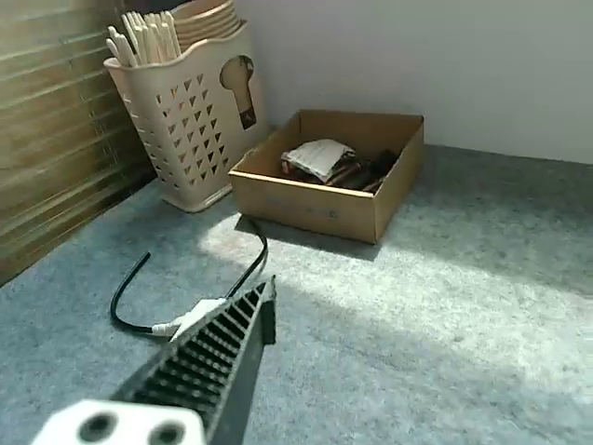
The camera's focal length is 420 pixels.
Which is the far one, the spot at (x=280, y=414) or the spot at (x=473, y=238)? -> the spot at (x=473, y=238)
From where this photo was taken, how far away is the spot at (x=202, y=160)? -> 44.0 cm
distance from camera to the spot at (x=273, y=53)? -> 52.1 cm
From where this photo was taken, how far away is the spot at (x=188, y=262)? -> 38.3 cm
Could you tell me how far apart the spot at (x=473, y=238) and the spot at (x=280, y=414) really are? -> 20.9 cm
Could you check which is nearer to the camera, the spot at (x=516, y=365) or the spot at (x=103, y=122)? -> the spot at (x=516, y=365)
